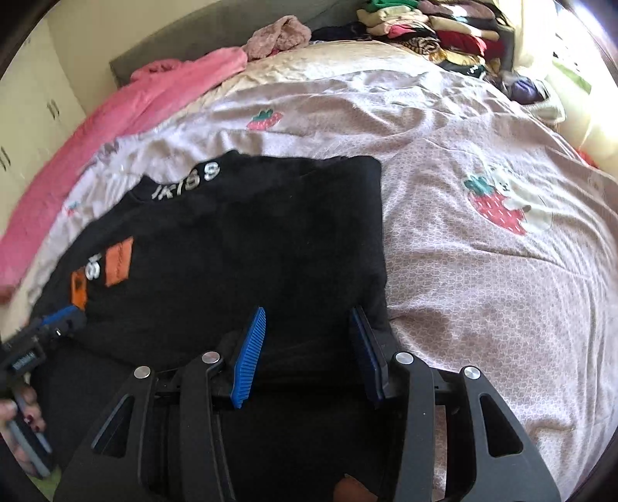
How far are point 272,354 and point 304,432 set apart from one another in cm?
4.4

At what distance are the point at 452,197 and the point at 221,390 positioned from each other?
0.637 feet

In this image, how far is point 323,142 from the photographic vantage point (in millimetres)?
233

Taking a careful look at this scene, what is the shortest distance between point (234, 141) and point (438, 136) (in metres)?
0.25

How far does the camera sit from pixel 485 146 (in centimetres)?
18.6

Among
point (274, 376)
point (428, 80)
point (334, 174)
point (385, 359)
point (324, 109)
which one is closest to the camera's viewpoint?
point (385, 359)

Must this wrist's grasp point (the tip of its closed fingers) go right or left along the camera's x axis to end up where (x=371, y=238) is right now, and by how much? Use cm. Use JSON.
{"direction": "right", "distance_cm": 3.8}

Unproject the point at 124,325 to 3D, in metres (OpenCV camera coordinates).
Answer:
(-0.147, 0.058, 0.142)

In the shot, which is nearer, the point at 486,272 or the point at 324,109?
the point at 486,272

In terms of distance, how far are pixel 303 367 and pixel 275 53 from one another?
153.2 centimetres

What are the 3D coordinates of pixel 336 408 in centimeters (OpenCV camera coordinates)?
(1.4, 7.4, 9.5)

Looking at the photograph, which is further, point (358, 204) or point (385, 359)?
point (358, 204)

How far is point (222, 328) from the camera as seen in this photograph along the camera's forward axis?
132 mm

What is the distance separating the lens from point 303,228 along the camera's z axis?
156mm

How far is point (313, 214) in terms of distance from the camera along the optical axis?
15.6 centimetres

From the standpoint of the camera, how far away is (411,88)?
0.959 ft

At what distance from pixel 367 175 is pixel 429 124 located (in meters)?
0.14

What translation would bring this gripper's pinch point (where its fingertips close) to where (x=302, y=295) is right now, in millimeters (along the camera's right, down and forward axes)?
(-4, -13, 2)

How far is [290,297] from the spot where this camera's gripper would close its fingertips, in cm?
1.6

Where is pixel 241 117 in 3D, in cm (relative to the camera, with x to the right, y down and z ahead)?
(-10.2, -21.2, 31.7)

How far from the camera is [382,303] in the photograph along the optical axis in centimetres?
12.0

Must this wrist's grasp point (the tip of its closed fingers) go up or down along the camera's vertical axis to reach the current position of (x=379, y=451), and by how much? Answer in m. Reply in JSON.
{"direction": "down", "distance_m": 0.054}

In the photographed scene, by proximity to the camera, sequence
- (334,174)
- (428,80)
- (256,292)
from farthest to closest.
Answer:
(428,80), (334,174), (256,292)

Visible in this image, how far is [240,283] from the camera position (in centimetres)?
14.7

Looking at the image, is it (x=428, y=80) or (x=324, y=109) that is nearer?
(x=324, y=109)

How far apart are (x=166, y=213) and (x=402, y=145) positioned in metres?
0.25

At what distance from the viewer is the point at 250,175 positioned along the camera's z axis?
0.677ft
